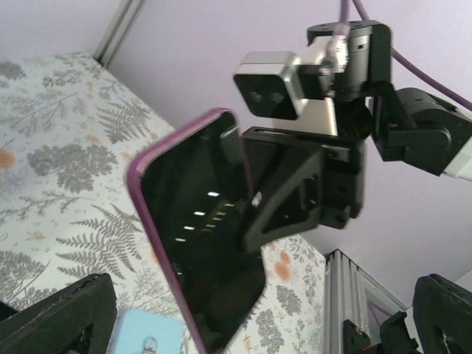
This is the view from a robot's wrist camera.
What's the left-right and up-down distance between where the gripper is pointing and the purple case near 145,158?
4.9 centimeters left and 2.3 centimeters up, roughly.
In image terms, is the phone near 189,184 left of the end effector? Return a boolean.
True
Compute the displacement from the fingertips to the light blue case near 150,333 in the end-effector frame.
12.9 centimeters left, 24.5 centimeters down and 17.9 centimeters forward, relative to the hand.
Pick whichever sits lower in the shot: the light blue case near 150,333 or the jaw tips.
The light blue case near 150,333 is lower in the shot.
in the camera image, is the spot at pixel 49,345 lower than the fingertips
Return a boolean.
True.
